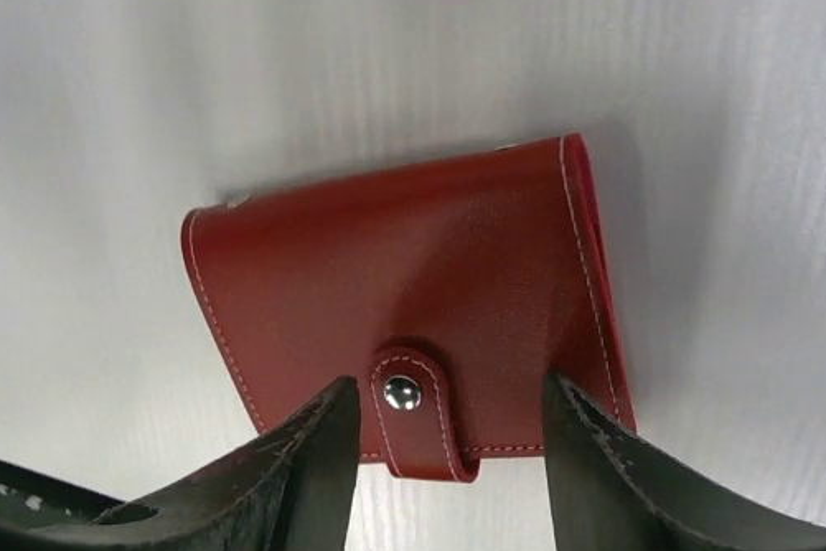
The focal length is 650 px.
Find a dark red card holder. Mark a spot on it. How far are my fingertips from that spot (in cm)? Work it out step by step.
Where the fingertips would meet: at (451, 388), depth ~ 14.9 cm
Dark red card holder: at (444, 282), depth ~ 14.3 cm
Ahead = object depth - fingertip depth = 14.3 - 14.9 = -0.6 cm
Right of the fingertips ~ -0.2 cm
Down from the fingertips ~ -2.4 cm
Straight-line distance = sqrt(ahead**2 + right**2 + down**2) = sqrt((-0.6)**2 + (-0.2)**2 + (-2.4)**2) = 2.5 cm
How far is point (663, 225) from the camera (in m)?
0.137
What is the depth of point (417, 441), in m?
0.160
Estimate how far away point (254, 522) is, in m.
0.073
